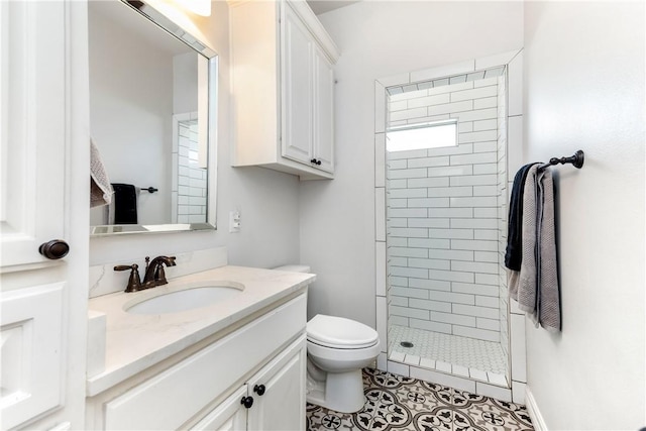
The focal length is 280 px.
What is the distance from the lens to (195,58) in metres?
1.34

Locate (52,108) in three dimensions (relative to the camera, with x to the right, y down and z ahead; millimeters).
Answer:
(-413, -164, 433)

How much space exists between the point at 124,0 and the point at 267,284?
1183 millimetres

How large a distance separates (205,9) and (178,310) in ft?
4.24

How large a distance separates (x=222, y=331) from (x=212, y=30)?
1.44m

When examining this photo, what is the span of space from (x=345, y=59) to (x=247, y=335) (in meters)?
2.04

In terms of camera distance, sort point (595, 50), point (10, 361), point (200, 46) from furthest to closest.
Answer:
point (200, 46) > point (595, 50) > point (10, 361)

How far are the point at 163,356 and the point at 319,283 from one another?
1631 millimetres

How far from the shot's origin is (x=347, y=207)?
2.10 meters

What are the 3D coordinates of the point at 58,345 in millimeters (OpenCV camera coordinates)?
(-409, 201, 437)

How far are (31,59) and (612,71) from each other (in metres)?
1.27

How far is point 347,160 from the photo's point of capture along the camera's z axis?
82.6 inches

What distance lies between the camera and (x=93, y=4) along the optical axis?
978 mm

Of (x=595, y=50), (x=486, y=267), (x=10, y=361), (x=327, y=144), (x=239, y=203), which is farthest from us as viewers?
(x=486, y=267)

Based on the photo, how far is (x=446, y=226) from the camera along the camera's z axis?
8.45ft

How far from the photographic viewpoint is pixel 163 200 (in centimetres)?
122

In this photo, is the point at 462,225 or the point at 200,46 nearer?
the point at 200,46

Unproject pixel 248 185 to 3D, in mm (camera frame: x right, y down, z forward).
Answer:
(-444, -181, 1694)

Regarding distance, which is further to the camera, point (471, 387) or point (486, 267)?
point (486, 267)

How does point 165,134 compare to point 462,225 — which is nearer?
point 165,134

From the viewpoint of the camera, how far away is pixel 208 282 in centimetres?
120

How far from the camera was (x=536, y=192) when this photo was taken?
118 cm

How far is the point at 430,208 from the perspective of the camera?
2633 millimetres
